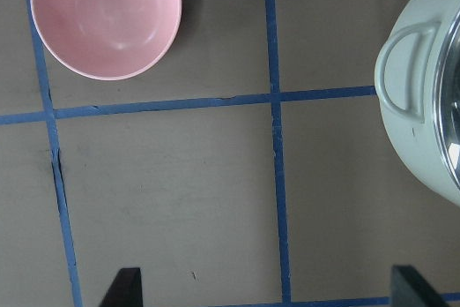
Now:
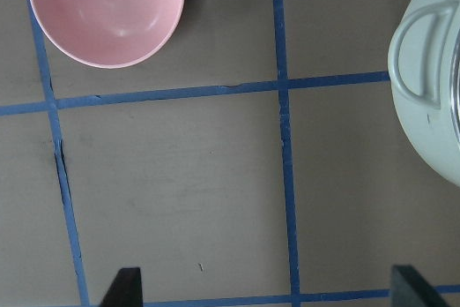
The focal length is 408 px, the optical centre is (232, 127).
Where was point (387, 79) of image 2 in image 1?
[375, 94]
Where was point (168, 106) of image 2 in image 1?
[164, 117]
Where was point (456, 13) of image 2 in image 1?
[438, 33]
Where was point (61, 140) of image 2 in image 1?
[58, 149]
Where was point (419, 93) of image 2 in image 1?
[404, 107]
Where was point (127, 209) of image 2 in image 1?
[122, 217]
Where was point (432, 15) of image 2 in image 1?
[416, 34]
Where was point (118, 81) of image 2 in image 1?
[115, 92]
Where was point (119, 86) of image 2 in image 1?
[116, 97]
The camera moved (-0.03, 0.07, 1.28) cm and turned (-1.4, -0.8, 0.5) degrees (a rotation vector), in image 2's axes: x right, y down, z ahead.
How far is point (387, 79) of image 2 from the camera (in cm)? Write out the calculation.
Match in image 1: (375, 94)
Lens distortion: small
Without the rotation = (375, 94) rotated by (1.4, 0.8, -0.5) degrees = (381, 82)
Parallax in x = 381 - 387 = -6 px, too small to triangulate
Estimated depth ≈ 40.2 cm
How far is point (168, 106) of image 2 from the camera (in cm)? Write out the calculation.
Match in image 1: (164, 117)
Lens distortion: small
Without the rotation = (164, 117) rotated by (1.4, 0.8, -0.5) degrees = (170, 108)
Parallax in x = 170 - 168 = 2 px, too small to triangulate
Estimated depth ≈ 41.9 cm
